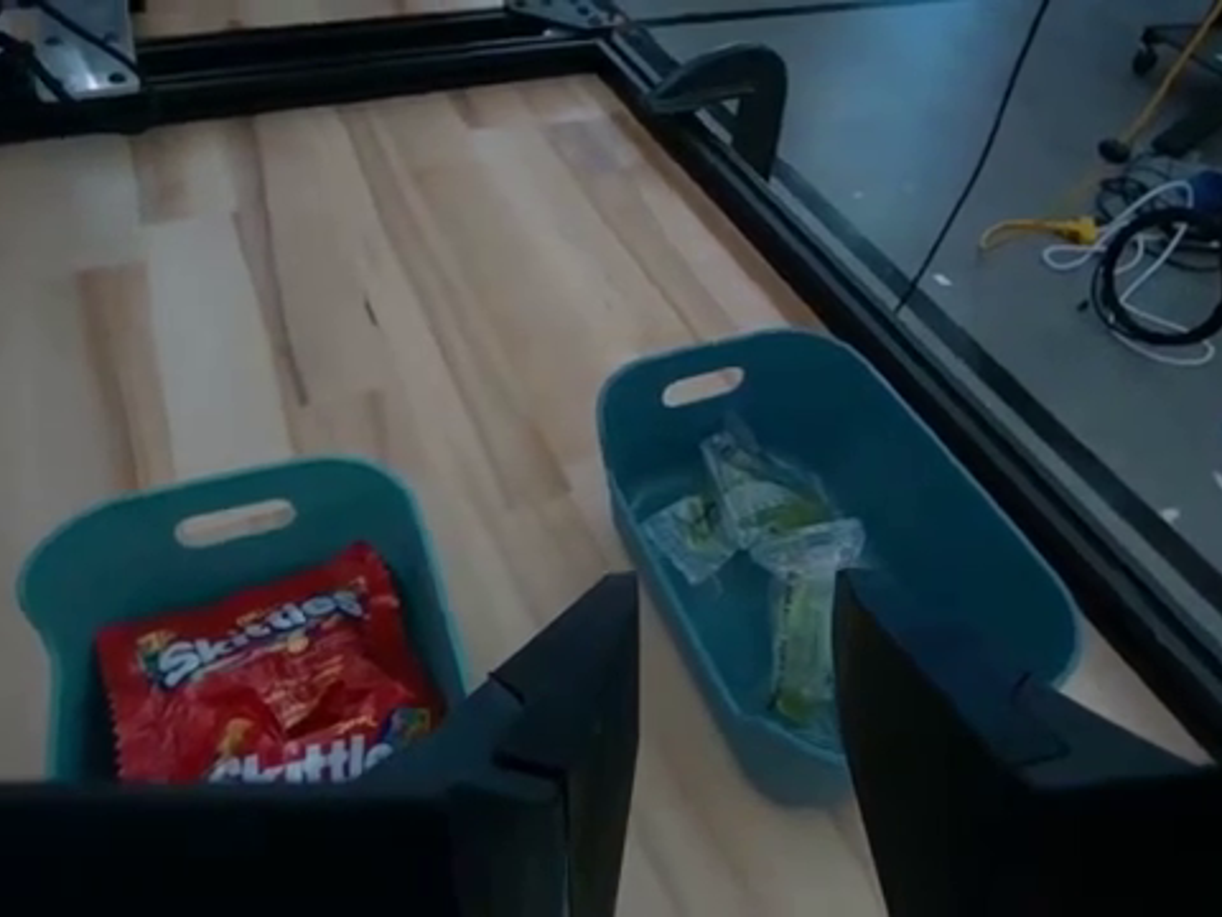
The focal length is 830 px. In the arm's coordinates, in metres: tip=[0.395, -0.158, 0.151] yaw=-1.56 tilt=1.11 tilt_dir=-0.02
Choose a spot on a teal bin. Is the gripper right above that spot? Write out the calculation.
Teal bin: pixel (113, 571)
Going straight down, the gripper lands: below the picture
Offset right in the picture ≈ -0.154 m
Offset up in the picture ≈ 0.076 m
Picture right, in the arm's axes = (cos(yaw), sin(yaw)) = (cos(-1.56), sin(-1.56)) = (0.011, -1.000)
Picture up, in the arm's axes = (-sin(yaw), cos(yaw)) = (1.000, 0.011)
Move = offset right × picture right + offset up × picture up = -0.154 × (0.011, -1.000) + 0.076 × (1.000, 0.011) = (0.074, 0.155) m
New position = tip + move = (0.395, -0.158) + (0.074, 0.155) = (0.469, -0.003) m
Length of the move = √(0.074² + 0.155²) = 0.172 m
Lined up (within 0.02 m)? 0.172 ≥ 0.02, so no
